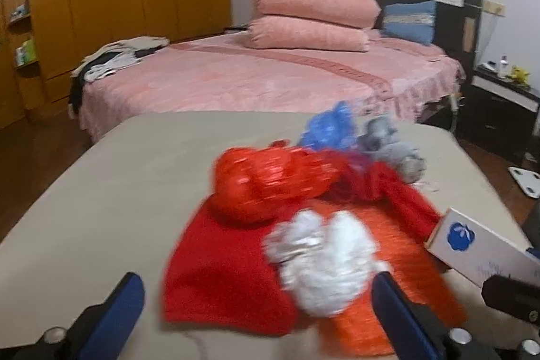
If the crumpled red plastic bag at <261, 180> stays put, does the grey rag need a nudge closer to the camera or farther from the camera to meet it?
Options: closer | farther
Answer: closer
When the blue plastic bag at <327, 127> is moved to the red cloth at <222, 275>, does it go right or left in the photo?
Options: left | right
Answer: left
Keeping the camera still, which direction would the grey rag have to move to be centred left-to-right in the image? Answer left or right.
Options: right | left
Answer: left
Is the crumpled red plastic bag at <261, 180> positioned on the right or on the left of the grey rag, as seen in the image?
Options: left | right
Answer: left
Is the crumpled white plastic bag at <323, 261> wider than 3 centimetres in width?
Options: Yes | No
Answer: Yes
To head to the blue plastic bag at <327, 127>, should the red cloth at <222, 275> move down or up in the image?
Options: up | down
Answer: up
